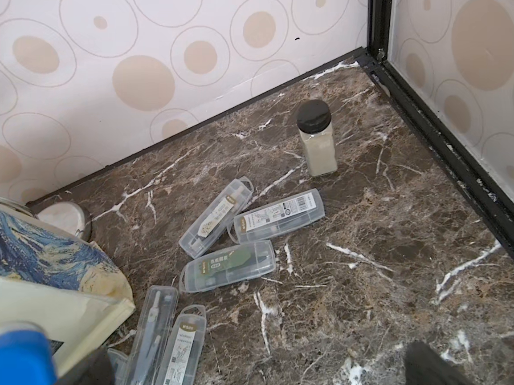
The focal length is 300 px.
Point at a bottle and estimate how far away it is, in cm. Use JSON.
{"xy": [313, 111], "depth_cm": 37.1}
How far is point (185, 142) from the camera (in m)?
0.57
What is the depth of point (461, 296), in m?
0.32
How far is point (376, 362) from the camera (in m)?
0.32
